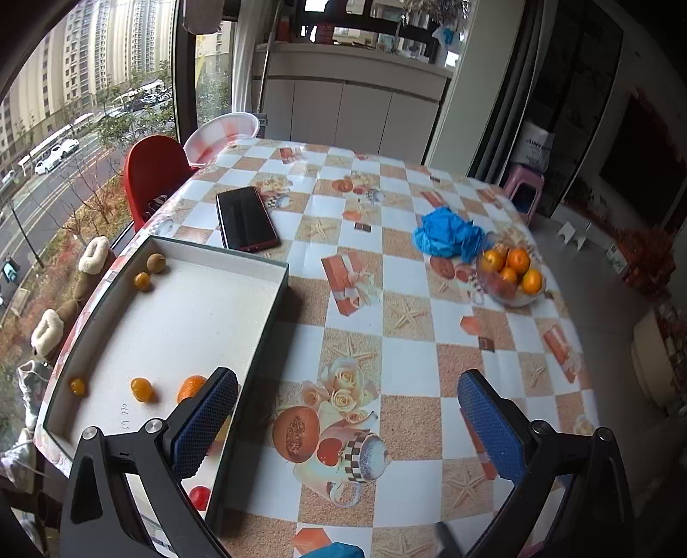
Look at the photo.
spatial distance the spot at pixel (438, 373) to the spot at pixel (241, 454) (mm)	213
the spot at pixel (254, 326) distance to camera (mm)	267
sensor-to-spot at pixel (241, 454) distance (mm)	187
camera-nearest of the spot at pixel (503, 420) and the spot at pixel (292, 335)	spot at pixel (503, 420)
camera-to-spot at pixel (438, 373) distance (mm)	267
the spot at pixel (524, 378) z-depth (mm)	274
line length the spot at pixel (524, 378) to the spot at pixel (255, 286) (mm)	358
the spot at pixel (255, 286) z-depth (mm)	300
